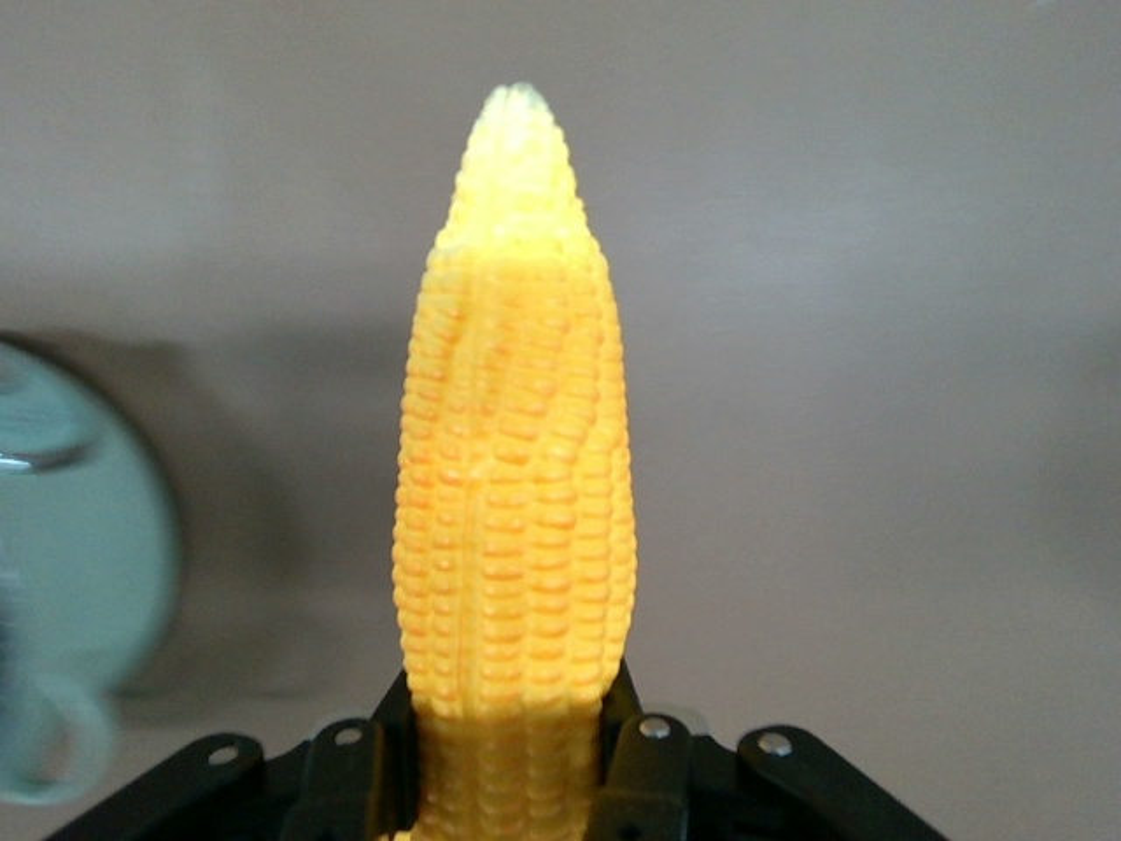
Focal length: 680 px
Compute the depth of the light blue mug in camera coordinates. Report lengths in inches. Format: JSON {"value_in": 13.3}
